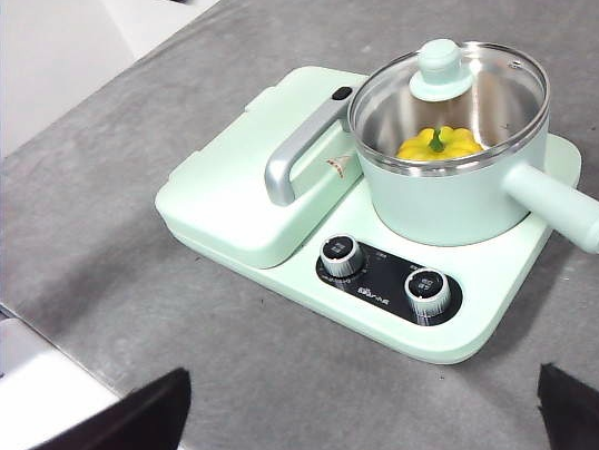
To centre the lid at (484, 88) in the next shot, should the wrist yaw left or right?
right
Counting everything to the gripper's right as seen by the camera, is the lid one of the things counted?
yes
